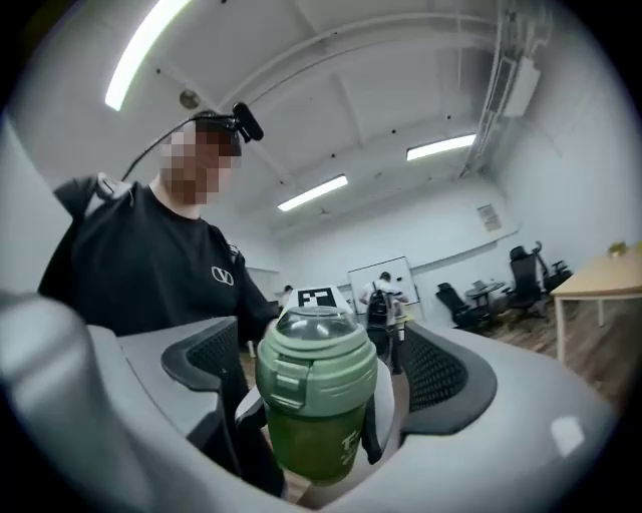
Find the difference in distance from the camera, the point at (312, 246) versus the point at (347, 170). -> 3.8ft
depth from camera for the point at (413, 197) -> 9.9ft
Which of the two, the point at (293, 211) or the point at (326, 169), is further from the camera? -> the point at (293, 211)
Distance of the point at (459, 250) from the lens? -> 7.9ft
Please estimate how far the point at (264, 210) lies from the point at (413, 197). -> 11.4ft
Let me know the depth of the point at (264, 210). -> 11.3ft
